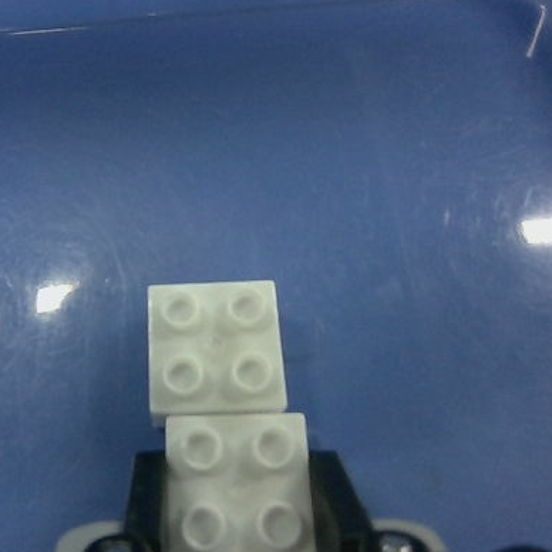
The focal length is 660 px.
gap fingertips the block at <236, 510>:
18 mm
